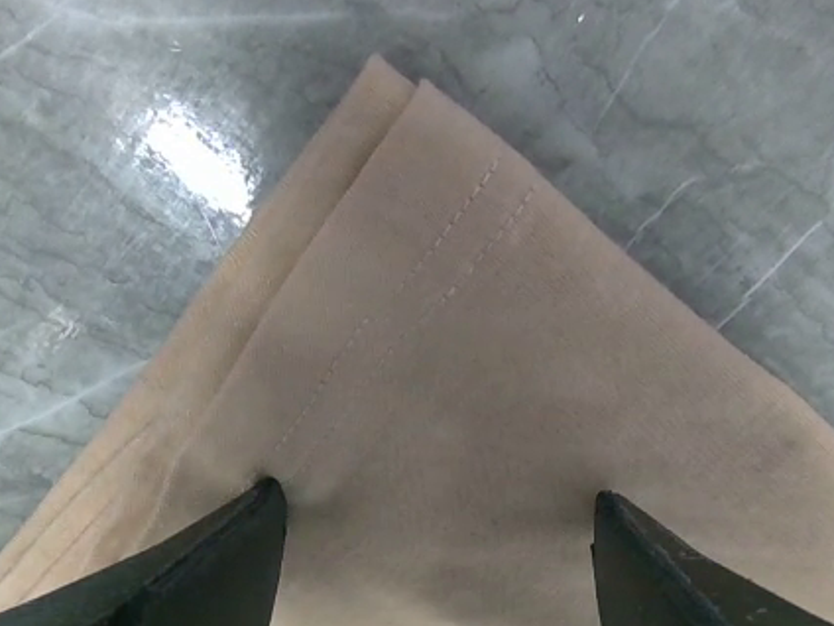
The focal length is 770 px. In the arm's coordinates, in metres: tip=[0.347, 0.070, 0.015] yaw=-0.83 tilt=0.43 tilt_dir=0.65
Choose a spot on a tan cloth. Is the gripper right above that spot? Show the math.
Tan cloth: at (419, 341)
Going straight down, the gripper lands at: (436, 492)
Gap right in the picture: about -0.003 m
Gap up in the picture: about 0.032 m
Picture right, in the arm's axes = (cos(yaw), sin(yaw)) = (cos(-0.83), sin(-0.83)) = (0.675, -0.738)
Picture up, in the arm's axes = (-sin(yaw), cos(yaw)) = (0.738, 0.675)
Move = gap right * picture right + gap up * picture up = -0.003 * (0.675, -0.738) + 0.032 * (0.738, 0.675) = (0.022, 0.024) m
Goal = tip + move = (0.347, 0.070) + (0.022, 0.024) = (0.369, 0.094) m
Length of the move = sqrt(0.022^2 + 0.024^2) = 0.033 m
Lined up (within 0.02 m)? 0.033 >= 0.02, so no
